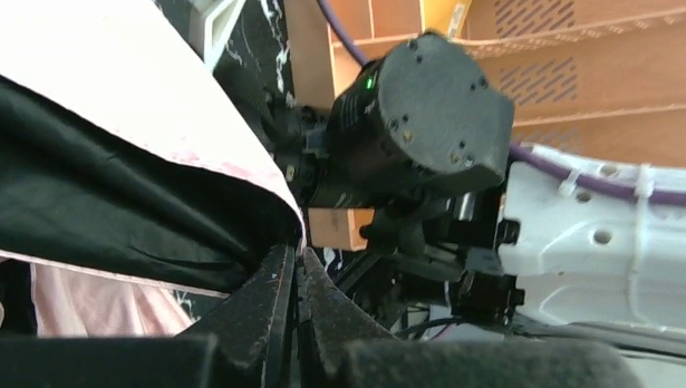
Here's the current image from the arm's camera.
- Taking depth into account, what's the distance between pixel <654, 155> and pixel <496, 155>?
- ~0.418 m
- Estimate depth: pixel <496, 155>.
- Maybe 0.203 m.
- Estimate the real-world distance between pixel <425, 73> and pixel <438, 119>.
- Just about 0.019 m.
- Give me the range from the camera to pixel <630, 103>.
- Depth: 0.534 m.
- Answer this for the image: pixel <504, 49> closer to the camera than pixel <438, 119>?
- No.
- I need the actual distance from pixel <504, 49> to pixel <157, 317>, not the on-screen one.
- roughly 0.460 m
